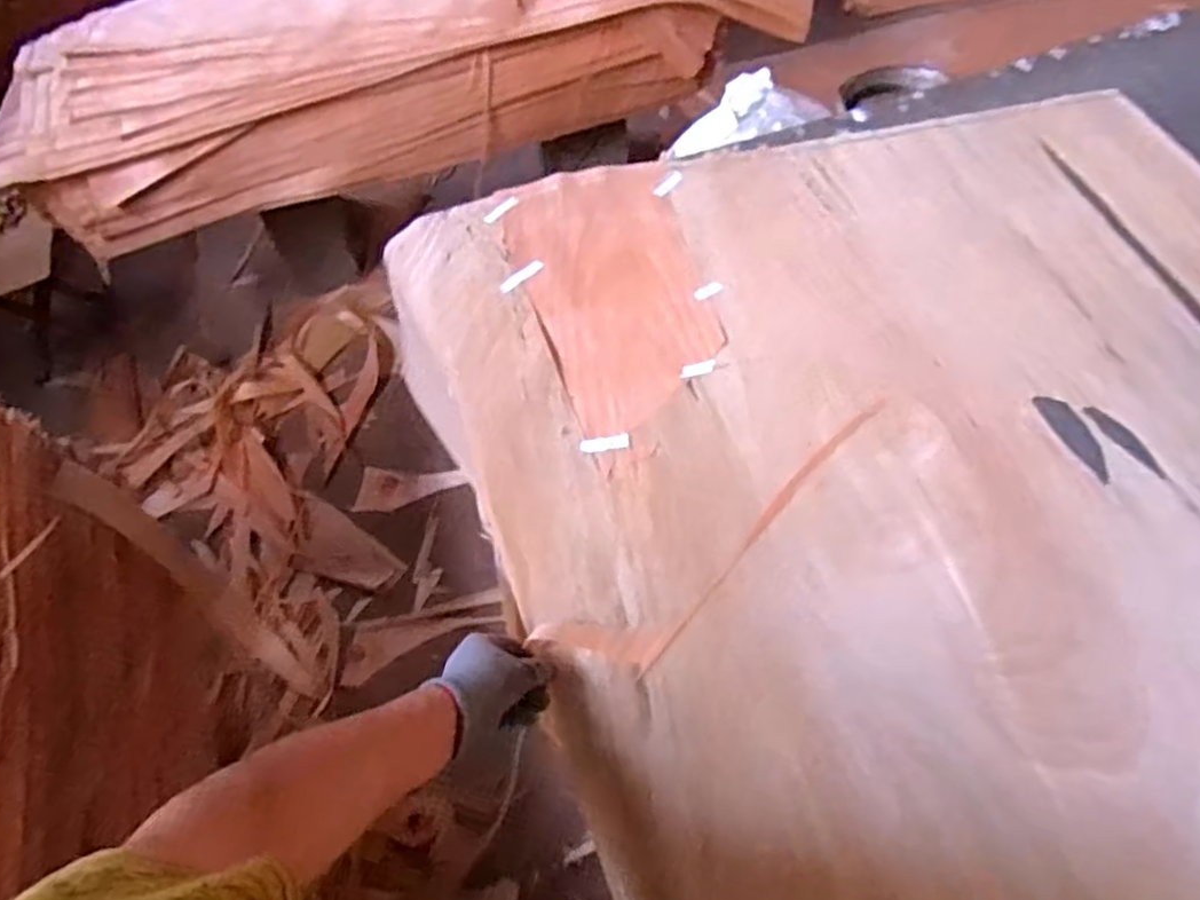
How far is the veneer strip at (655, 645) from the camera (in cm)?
69.7
